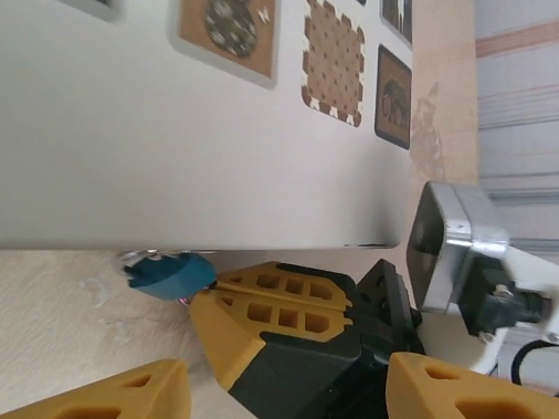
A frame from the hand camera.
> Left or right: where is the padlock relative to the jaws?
left
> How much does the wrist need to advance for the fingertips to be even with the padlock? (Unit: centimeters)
5.7 centimeters
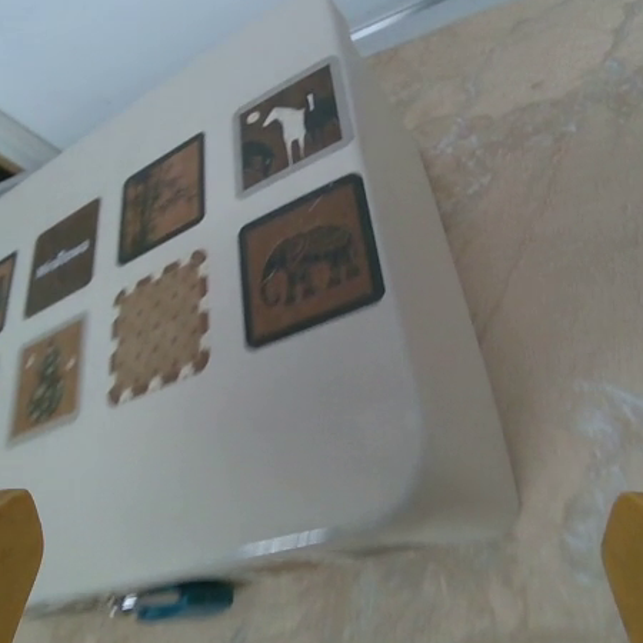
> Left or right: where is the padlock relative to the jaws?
left
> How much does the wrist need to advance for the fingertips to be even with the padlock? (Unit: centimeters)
5.5 centimeters
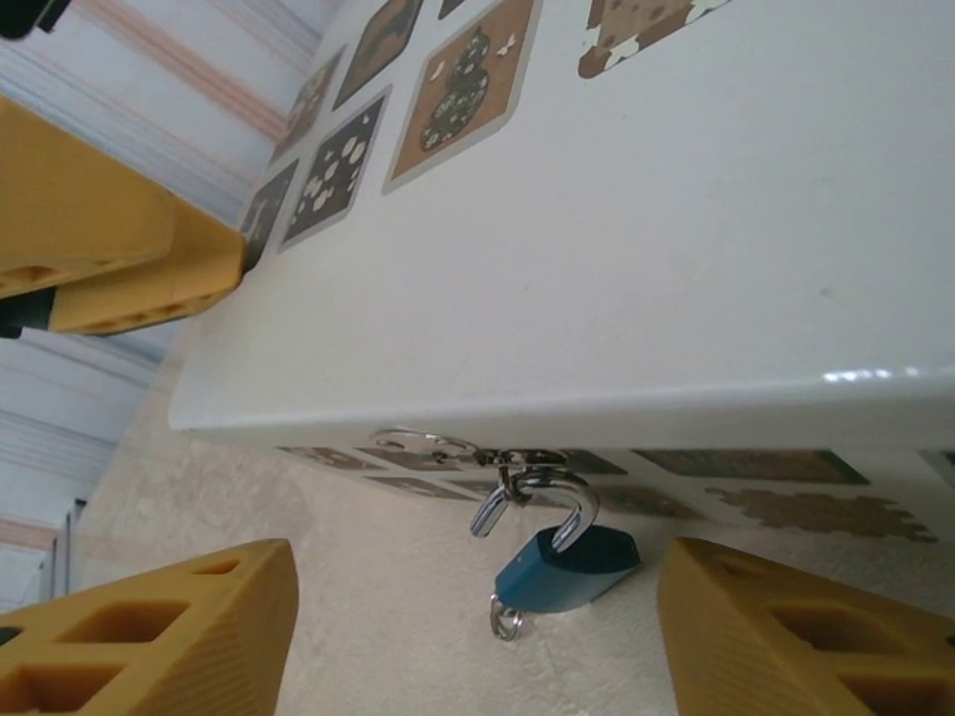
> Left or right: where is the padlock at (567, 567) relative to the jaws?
right
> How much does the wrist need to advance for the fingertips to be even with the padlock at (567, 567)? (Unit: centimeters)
2.2 centimeters
